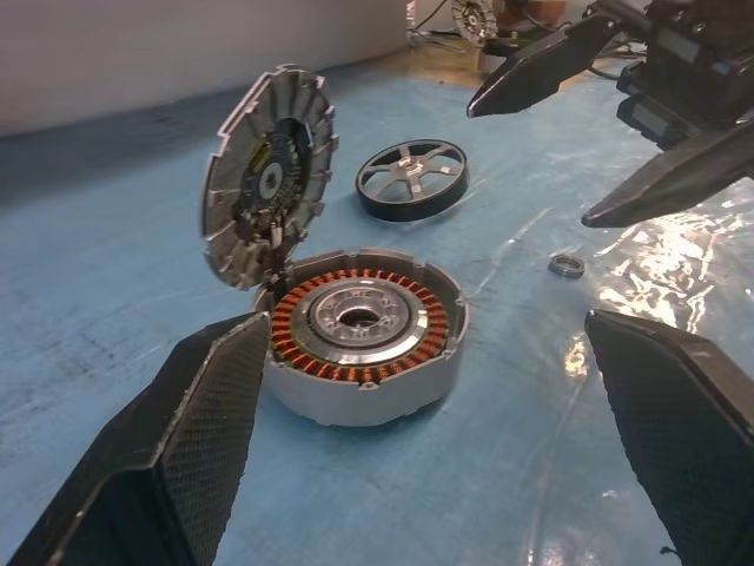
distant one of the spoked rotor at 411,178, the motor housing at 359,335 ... spoked rotor
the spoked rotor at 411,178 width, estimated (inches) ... 3.1
